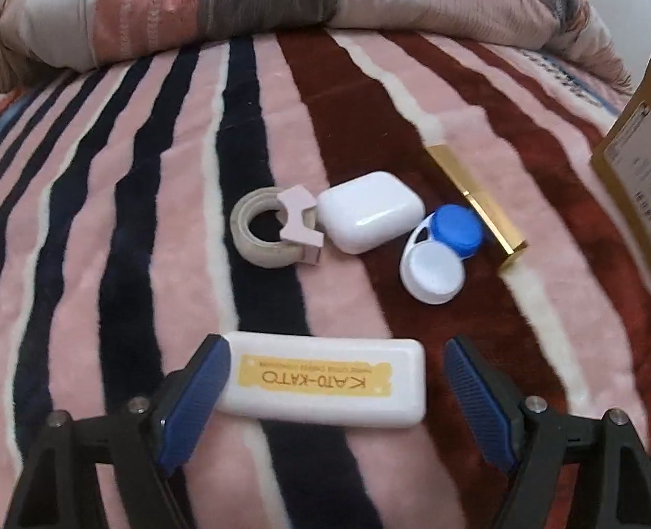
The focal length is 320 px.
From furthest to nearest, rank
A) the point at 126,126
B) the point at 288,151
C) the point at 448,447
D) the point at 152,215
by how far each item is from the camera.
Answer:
the point at 126,126 > the point at 288,151 > the point at 152,215 > the point at 448,447

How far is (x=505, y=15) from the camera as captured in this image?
0.406 m

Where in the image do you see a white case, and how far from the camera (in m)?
(323, 381), 0.115 m

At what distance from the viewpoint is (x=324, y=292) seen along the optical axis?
0.490 feet

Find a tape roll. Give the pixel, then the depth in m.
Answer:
[263,235], 0.161 m

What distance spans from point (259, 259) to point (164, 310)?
0.052 metres

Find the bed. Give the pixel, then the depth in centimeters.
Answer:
(128, 212), 16.8 centimeters

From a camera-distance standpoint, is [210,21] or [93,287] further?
[210,21]

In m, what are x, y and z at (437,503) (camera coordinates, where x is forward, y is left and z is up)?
(0.098, -0.044, -0.098)

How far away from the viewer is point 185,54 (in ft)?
1.093

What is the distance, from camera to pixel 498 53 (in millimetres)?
416

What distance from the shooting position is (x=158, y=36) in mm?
307

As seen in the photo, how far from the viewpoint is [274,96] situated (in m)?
0.240

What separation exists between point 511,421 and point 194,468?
11.5cm

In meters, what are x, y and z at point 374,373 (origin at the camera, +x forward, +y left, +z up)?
(0.118, -0.018, -0.042)

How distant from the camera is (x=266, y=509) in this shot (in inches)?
3.80

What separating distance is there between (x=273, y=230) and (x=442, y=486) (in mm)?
144

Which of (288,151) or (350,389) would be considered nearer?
(350,389)

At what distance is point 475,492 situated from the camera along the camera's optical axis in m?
0.100

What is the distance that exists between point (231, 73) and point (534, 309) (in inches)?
13.20

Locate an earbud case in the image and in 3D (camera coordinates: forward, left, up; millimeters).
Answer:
(369, 212), at (158, -22, 26)

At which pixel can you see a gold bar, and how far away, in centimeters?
(475, 205), 16.8 centimeters
